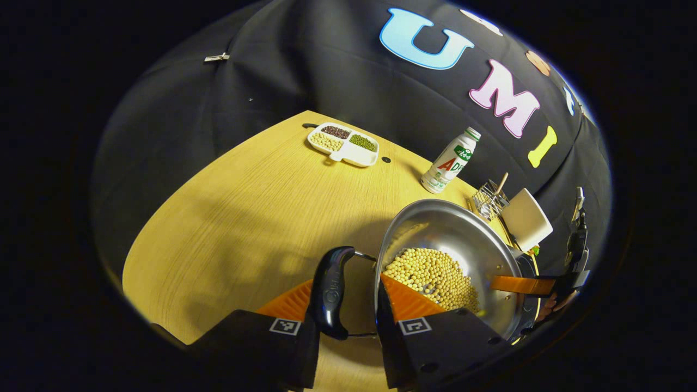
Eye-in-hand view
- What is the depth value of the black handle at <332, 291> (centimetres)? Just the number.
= 9.4
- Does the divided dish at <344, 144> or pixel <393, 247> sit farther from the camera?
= divided dish at <344, 144>
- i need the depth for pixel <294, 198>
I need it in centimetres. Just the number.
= 23.5
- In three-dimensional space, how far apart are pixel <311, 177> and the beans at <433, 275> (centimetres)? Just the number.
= 25.3
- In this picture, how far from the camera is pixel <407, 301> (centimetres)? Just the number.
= 9.1
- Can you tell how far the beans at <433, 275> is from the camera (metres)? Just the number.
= 0.203
